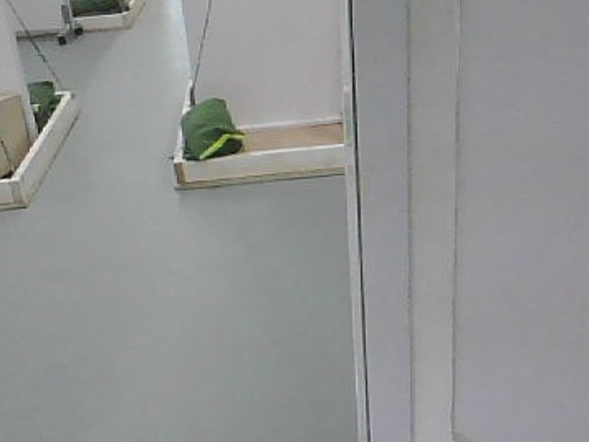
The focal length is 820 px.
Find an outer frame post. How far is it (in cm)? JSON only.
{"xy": [381, 192], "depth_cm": 50.6}
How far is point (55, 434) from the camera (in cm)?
173.5
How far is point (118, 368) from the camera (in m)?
1.874
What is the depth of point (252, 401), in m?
1.751
